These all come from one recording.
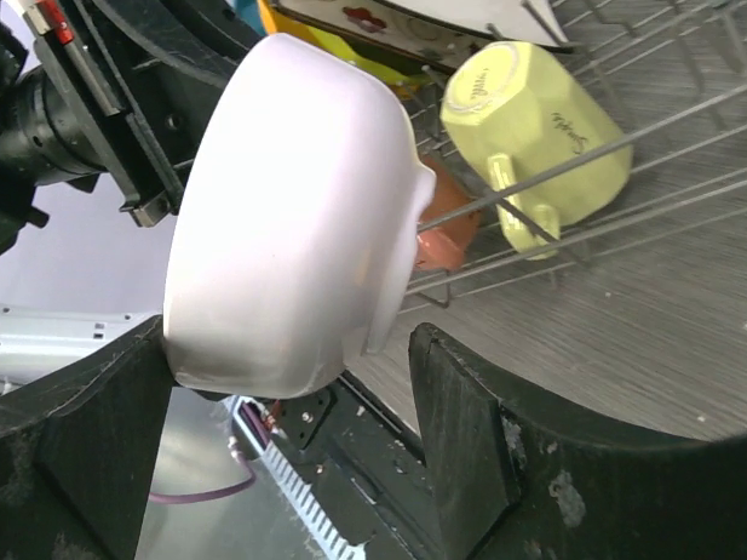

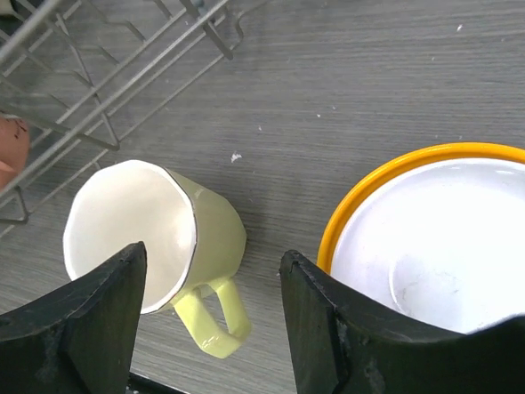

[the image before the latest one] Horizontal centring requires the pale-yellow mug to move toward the left.
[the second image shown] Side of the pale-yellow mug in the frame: left.
